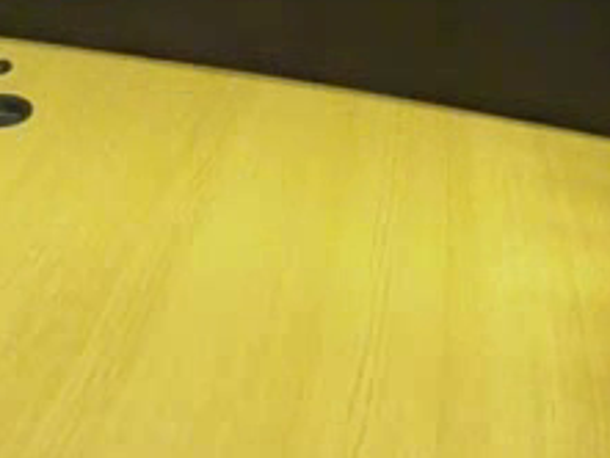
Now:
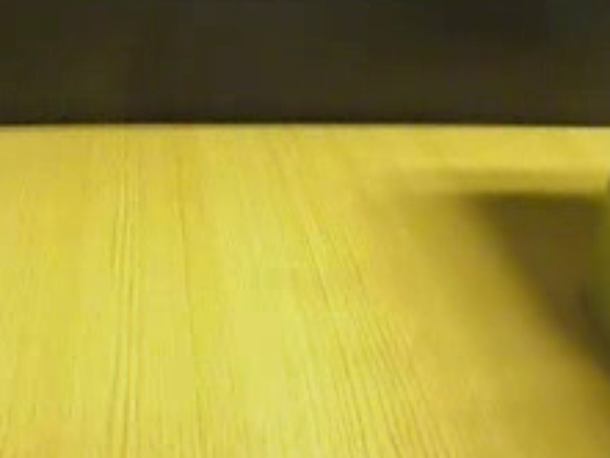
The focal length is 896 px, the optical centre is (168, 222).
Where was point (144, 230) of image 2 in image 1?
[413, 213]
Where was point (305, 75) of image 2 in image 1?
[599, 81]
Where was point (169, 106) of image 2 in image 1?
[457, 88]
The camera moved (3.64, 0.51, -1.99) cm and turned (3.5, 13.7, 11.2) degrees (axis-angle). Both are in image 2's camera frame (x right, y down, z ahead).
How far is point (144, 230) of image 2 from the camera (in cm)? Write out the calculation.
Same point in image 1: (413, 213)
Lens distortion: too large to triangulate
Estimated depth ≈ 61.1 cm
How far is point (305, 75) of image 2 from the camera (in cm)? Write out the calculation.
Same point in image 1: (599, 81)
Lens distortion: too large to triangulate
Estimated depth ≈ 68.7 cm
